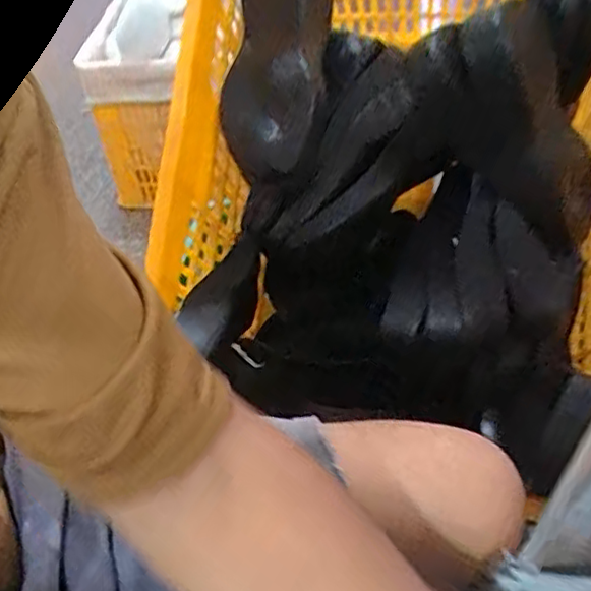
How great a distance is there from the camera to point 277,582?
11.36 inches

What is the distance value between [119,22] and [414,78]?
992 millimetres

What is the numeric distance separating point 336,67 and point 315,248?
226 millimetres

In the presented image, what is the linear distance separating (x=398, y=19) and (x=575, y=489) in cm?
78.7

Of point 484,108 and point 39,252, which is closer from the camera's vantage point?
point 39,252

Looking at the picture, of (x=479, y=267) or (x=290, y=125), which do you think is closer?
(x=290, y=125)

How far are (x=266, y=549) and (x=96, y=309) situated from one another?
0.130 metres

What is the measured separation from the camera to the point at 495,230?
2.561 feet

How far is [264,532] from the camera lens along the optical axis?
293mm

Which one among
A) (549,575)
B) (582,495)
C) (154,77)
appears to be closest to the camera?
(582,495)

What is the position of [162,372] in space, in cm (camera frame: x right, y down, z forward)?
(-5.7, 3.3, 28.0)

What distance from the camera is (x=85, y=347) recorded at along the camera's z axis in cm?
25.8

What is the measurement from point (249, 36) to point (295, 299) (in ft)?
1.059

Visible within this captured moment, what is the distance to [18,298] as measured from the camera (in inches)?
9.39

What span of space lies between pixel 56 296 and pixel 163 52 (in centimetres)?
134.0

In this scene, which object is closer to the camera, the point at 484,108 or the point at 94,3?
the point at 484,108

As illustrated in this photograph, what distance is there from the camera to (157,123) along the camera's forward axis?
1.490 m

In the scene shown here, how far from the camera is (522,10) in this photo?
2.289ft

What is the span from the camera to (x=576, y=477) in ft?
0.979

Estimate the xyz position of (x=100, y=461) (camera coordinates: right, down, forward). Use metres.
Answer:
(-0.080, 0.068, 0.266)

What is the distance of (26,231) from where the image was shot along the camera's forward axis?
24.0cm

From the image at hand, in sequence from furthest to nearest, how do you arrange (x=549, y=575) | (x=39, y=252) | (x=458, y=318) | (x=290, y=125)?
(x=458, y=318)
(x=290, y=125)
(x=549, y=575)
(x=39, y=252)

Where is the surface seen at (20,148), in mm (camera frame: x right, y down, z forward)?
(-101, -55, 241)
